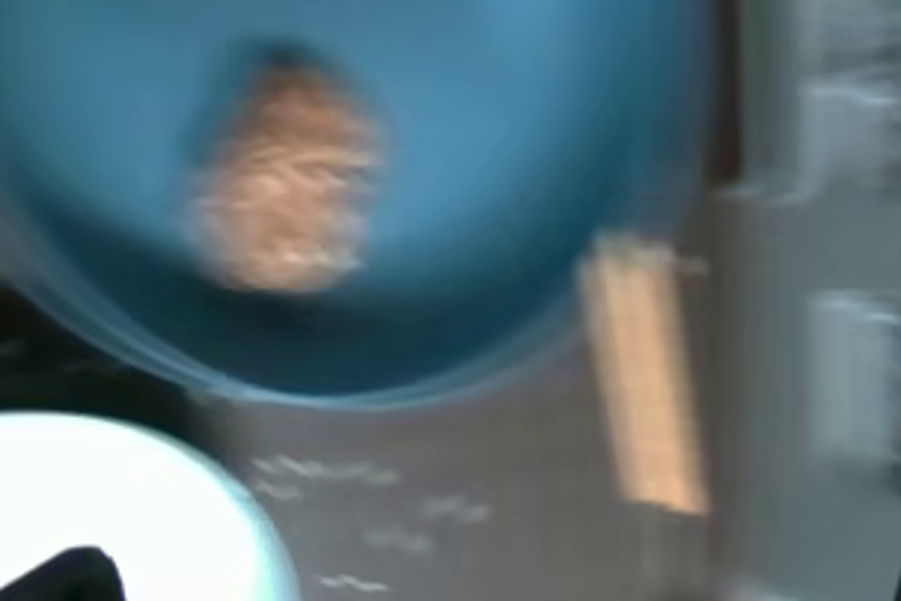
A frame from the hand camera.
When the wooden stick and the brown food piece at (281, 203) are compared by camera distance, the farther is the wooden stick.
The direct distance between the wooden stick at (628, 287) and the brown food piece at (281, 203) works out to 13 cm.
